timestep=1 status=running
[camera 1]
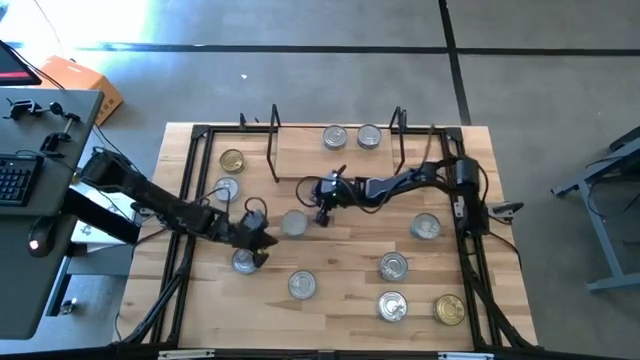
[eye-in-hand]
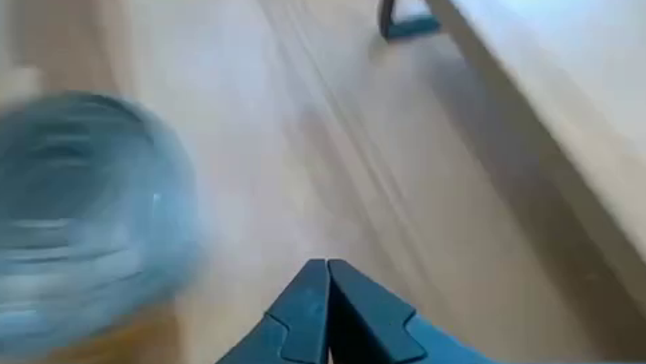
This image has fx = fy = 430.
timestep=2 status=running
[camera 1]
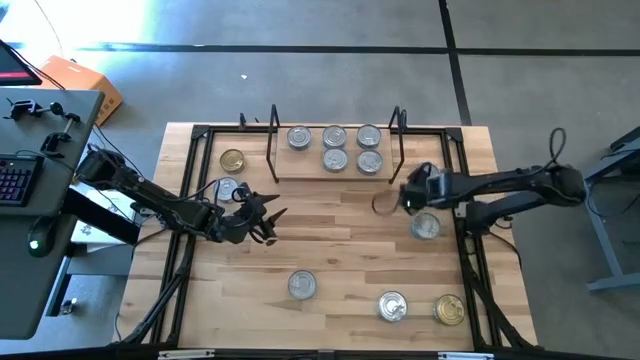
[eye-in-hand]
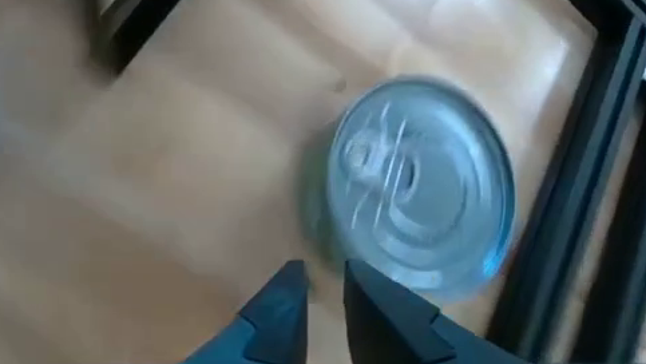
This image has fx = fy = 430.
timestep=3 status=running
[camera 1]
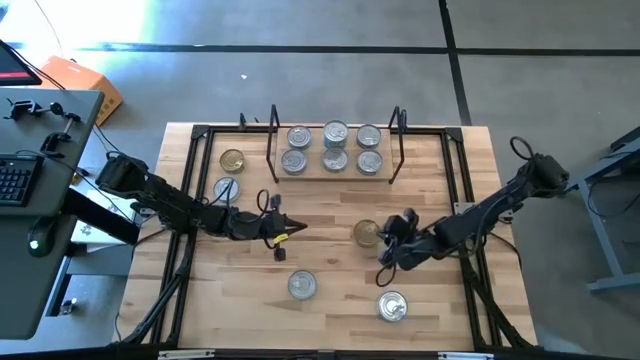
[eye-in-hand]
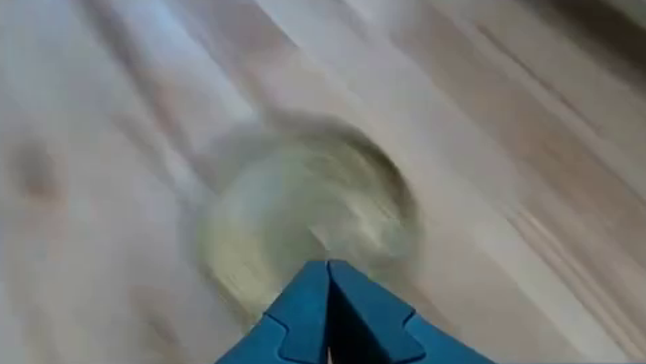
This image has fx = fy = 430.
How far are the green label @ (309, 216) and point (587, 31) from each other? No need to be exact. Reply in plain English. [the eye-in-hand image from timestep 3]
The distance is about 19 centimeters.
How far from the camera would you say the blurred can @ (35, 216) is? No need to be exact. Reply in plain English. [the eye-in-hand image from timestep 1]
Close to 15 centimeters.
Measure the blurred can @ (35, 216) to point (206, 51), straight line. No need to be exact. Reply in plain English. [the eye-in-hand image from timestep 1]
About 10 centimeters apart.
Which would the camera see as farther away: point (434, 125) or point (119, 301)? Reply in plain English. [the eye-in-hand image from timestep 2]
It's point (434, 125).
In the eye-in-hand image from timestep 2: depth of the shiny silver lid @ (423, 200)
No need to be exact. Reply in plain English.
The camera is 17 centimeters from the shiny silver lid @ (423, 200).
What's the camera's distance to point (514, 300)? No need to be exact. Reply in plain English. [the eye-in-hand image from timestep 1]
Somewhere near 14 centimeters.
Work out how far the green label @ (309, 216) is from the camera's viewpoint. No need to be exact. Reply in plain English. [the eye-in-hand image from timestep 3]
Somewhere near 20 centimeters.
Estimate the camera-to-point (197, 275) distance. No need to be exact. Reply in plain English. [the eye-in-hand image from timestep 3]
Close to 19 centimeters.
